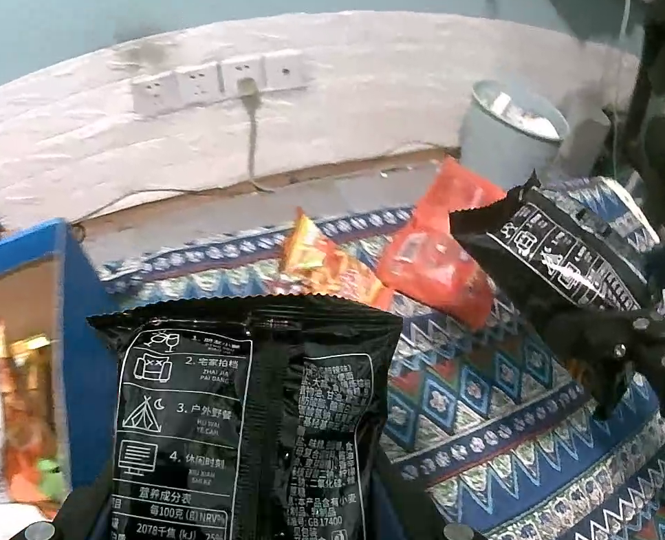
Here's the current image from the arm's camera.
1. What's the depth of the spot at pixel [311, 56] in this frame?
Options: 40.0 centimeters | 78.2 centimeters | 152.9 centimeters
78.2 centimeters
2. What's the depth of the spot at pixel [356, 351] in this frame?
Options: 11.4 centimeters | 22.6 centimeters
11.4 centimeters
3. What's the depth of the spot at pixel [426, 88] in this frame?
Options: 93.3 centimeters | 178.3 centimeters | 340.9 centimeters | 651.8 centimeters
93.3 centimeters
